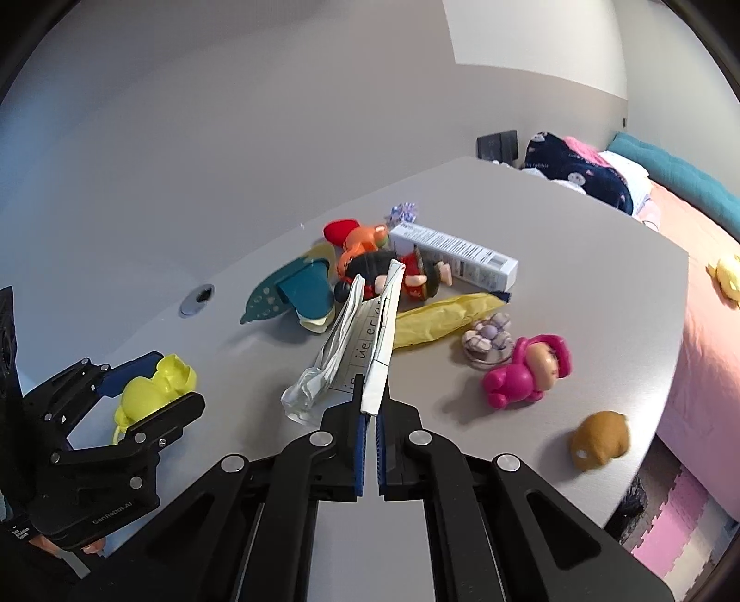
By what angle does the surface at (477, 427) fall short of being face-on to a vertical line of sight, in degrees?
0 degrees.

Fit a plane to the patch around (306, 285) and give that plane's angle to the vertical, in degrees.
57 degrees.

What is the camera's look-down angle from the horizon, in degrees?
43 degrees.

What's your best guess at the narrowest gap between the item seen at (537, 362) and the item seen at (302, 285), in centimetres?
13.0 centimeters.

